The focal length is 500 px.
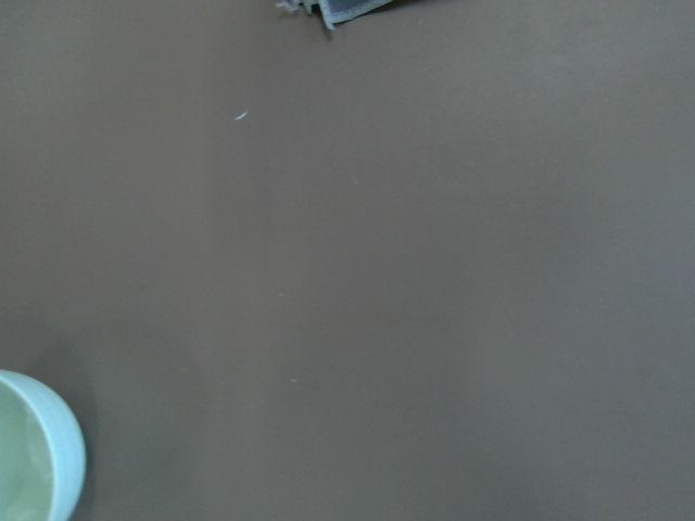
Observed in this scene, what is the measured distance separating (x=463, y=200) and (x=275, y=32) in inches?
6.80

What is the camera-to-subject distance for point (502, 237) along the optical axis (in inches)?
12.06

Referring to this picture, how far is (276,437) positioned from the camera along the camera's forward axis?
325 mm

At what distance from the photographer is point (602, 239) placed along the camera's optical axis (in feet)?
0.97

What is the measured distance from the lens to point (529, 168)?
30.6cm

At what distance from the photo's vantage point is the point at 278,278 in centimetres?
33.1

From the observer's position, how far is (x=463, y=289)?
0.31 m

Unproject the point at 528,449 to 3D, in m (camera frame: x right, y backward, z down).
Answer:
(0.105, -0.295, 0.112)

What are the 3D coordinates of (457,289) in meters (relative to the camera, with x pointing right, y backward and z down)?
(0.067, -0.309, 0.019)

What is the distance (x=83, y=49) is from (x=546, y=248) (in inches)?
14.03

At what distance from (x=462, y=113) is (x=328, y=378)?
0.19m

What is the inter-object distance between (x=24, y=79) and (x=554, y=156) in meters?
0.39

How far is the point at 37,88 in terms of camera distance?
0.38m

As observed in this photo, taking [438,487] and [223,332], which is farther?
[223,332]

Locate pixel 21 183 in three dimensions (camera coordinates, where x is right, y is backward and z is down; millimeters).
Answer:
(-245, -374, -56)

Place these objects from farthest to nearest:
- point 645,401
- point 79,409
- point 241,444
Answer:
1. point 79,409
2. point 241,444
3. point 645,401

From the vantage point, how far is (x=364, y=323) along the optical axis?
319 mm

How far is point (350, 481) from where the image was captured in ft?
1.03

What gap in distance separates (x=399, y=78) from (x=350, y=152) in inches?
2.24

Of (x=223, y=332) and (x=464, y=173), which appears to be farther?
(x=223, y=332)

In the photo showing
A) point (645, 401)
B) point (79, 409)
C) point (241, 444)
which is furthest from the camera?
point (79, 409)

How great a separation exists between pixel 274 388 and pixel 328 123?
0.583 feet
